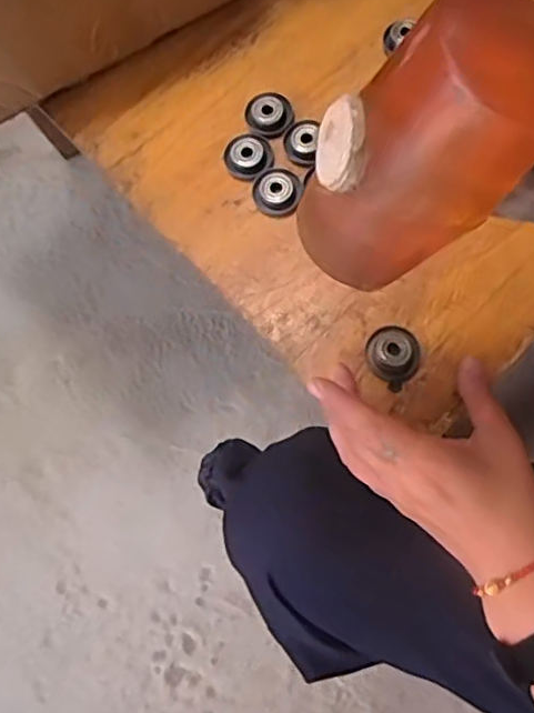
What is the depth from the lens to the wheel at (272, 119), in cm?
46.3
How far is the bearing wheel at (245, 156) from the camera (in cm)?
45.3
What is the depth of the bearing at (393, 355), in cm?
40.7
